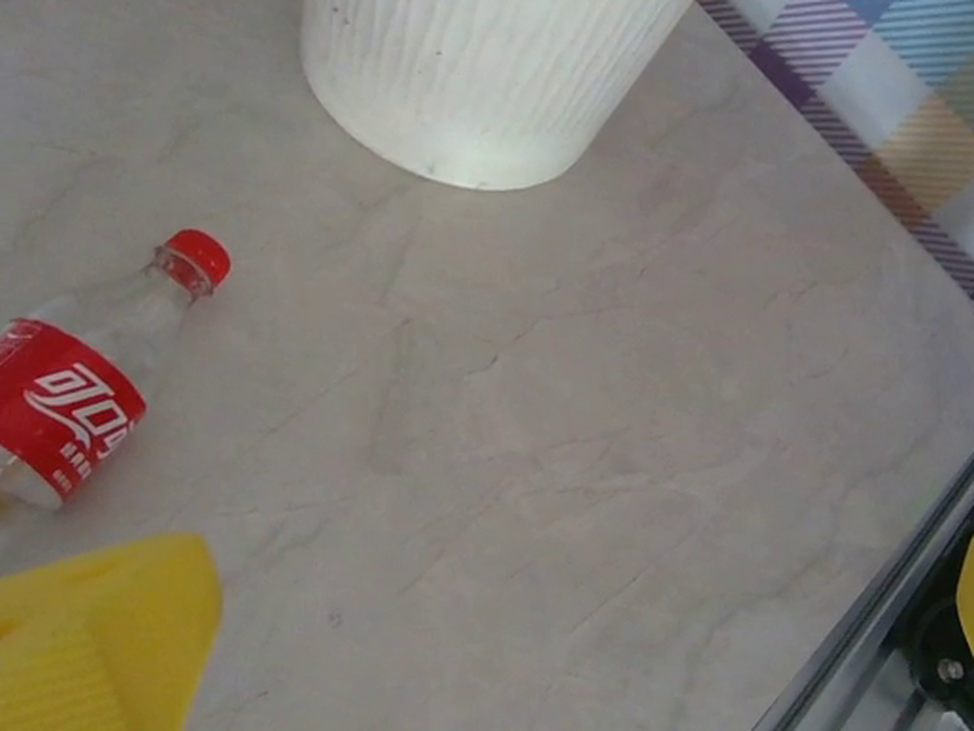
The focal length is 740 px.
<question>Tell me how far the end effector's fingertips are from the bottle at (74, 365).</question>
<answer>~26.8 cm</answer>
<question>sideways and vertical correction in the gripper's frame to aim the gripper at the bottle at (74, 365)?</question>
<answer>left 19.3 cm, down 7.5 cm</answer>
